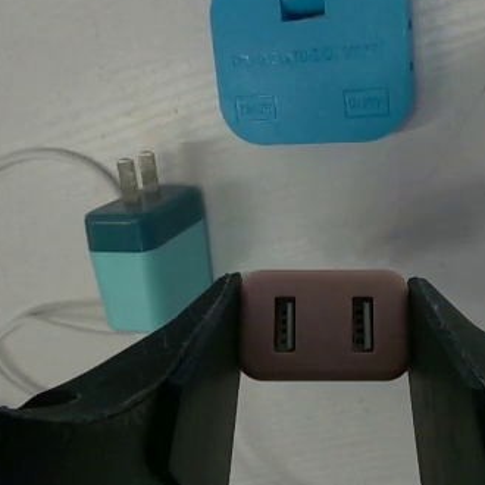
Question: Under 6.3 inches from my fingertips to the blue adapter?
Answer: Yes

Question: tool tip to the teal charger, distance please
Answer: 2.9 inches

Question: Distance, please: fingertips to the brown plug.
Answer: 0.8 inches

